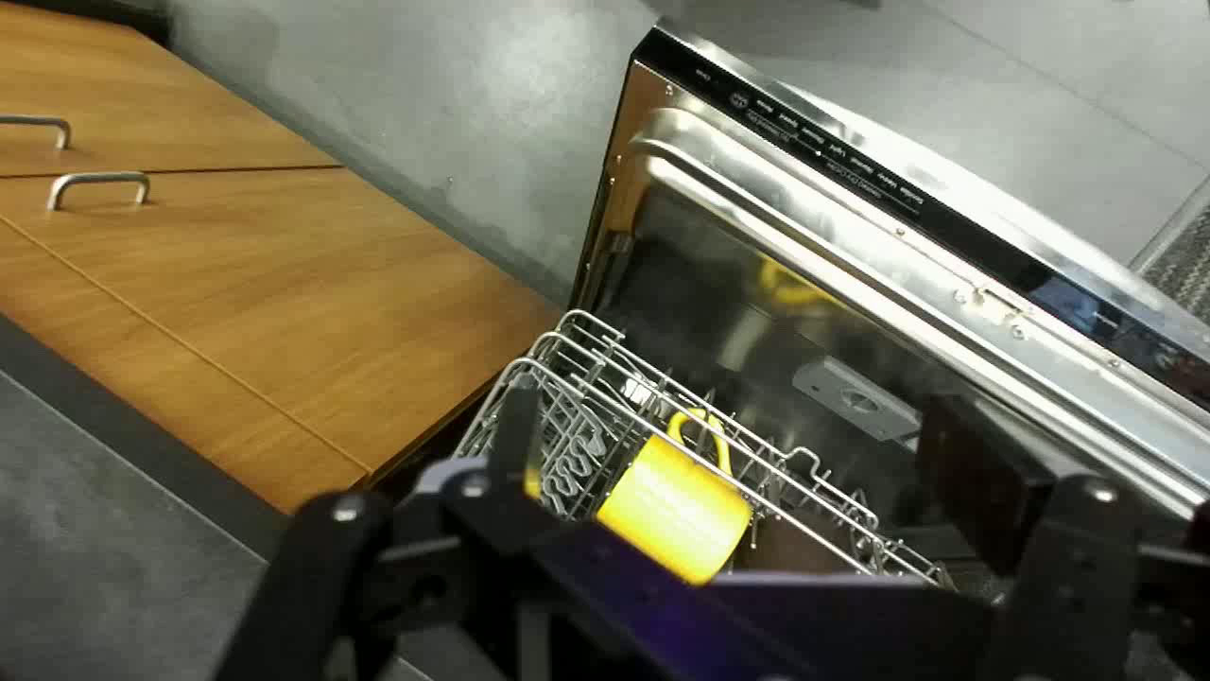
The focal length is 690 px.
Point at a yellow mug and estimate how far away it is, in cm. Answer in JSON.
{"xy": [674, 509], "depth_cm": 53.0}
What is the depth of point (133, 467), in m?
0.42
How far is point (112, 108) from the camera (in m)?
0.91
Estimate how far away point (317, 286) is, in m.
0.79
